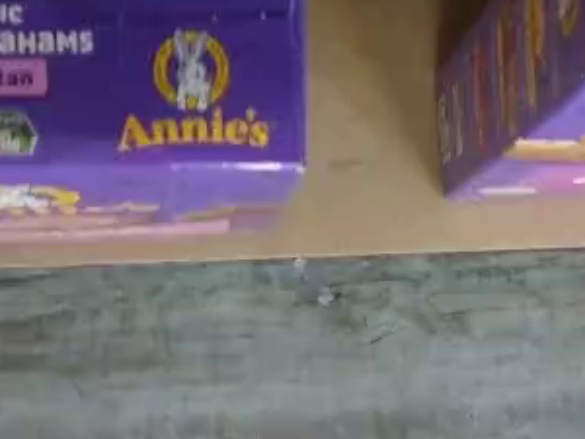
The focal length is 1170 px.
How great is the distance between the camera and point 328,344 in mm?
511

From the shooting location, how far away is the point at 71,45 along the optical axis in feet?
0.803

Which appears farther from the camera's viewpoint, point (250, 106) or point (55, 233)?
point (55, 233)

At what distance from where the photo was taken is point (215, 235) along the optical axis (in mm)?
440

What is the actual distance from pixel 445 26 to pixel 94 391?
211 mm

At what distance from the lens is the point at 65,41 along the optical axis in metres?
0.245

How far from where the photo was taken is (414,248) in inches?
17.72

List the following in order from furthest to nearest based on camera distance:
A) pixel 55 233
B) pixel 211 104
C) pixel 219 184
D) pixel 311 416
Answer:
pixel 311 416, pixel 55 233, pixel 219 184, pixel 211 104

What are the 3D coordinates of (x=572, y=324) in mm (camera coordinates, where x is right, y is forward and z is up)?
(122, 515, -46)

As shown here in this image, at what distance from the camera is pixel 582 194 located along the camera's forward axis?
1.423 ft

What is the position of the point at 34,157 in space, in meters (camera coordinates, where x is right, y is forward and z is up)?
(-0.053, 0.243, 0.013)

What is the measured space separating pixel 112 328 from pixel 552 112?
0.894 ft

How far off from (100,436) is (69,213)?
22.1 centimetres

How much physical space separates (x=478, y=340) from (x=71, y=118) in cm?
30.7

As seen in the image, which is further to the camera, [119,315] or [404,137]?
[119,315]

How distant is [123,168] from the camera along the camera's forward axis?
245mm

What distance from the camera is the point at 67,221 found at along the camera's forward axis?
324mm

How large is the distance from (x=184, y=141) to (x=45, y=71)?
0.032 meters

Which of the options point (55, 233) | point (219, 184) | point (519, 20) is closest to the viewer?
point (219, 184)

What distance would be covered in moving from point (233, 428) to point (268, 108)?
0.283m

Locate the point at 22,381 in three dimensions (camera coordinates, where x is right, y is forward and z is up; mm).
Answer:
(-118, 506, -70)

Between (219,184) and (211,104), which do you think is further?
(219,184)

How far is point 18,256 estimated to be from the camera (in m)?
0.437
